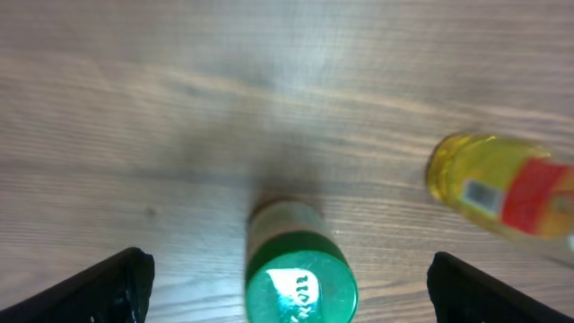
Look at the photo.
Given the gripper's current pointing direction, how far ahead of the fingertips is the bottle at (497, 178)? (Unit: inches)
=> 3.7 inches
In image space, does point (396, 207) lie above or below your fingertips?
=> above
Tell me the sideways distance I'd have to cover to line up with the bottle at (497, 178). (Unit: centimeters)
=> right: 13.6 centimeters
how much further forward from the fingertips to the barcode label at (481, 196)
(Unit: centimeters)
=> 9.4 centimeters
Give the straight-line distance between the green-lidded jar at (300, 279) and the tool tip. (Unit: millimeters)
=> 65 millimeters
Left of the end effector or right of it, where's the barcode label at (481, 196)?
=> right
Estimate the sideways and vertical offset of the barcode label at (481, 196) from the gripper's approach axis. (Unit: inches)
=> right: 5.1 inches and down: 1.3 inches
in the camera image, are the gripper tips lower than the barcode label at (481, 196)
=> yes
